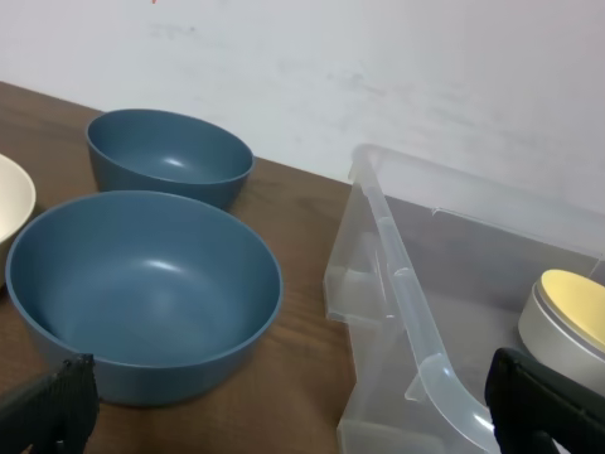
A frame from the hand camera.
**What's the distance from my viewpoint to the container at pixel (x=390, y=273)?**
The container at pixel (x=390, y=273) appears at a camera distance of 0.211 metres.

**Pick the nearer of the spot at pixel (x=514, y=295) and the spot at pixel (x=362, y=117).**
When the spot at pixel (x=514, y=295) and the spot at pixel (x=362, y=117) are compared by distance to the camera, the closer is the spot at pixel (x=514, y=295).

**which one closer to camera, the spot at pixel (x=499, y=22) or the spot at pixel (x=28, y=290)?**
Comparing the spot at pixel (x=499, y=22) and the spot at pixel (x=28, y=290), the smaller distance from the camera belongs to the spot at pixel (x=28, y=290).

**How far away does the spot at pixel (x=4, y=120) sit from the point where this was shot?**
The image puts the spot at pixel (x=4, y=120) at a depth of 0.473 metres.

**Depth to the spot at pixel (x=358, y=139), please.**
The spot at pixel (x=358, y=139) is at a depth of 0.595 metres.

**How distant is the spot at pixel (x=358, y=139) from the spot at pixel (x=4, y=120)?**
In the real scene, the spot at pixel (x=4, y=120) and the spot at pixel (x=358, y=139) are separated by 0.456 metres, point to point.

